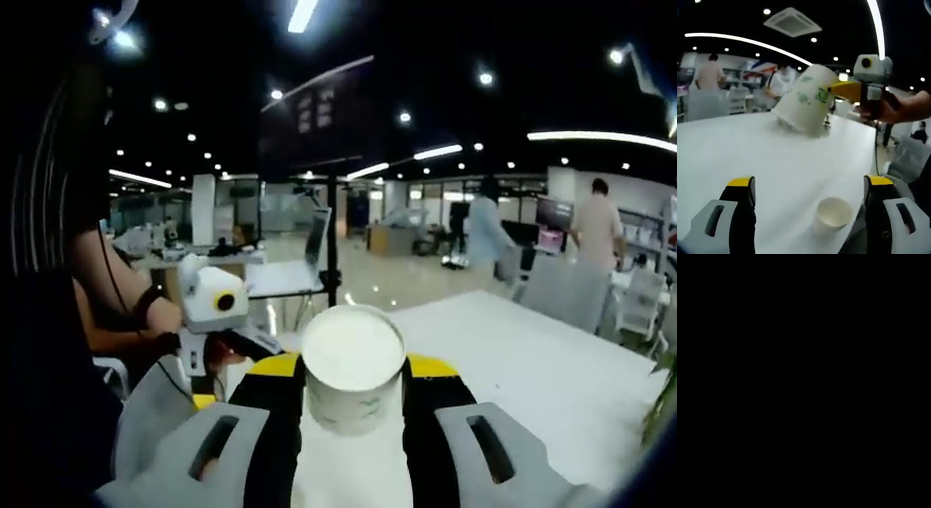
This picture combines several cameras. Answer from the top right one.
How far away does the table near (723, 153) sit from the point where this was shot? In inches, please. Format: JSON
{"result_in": 16.0}
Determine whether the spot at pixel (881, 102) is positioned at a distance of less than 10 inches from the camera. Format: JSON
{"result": true}
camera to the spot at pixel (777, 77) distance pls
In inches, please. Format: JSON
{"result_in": 56.7}
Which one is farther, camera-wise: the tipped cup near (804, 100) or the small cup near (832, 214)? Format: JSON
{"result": "small cup"}
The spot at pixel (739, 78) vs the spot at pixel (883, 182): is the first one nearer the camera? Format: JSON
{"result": false}
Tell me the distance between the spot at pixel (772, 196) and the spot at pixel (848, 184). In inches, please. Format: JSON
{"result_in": 11.4}
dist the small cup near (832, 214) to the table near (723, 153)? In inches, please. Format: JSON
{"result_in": 19.4}
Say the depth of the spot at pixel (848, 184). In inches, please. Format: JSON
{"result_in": 14.9}
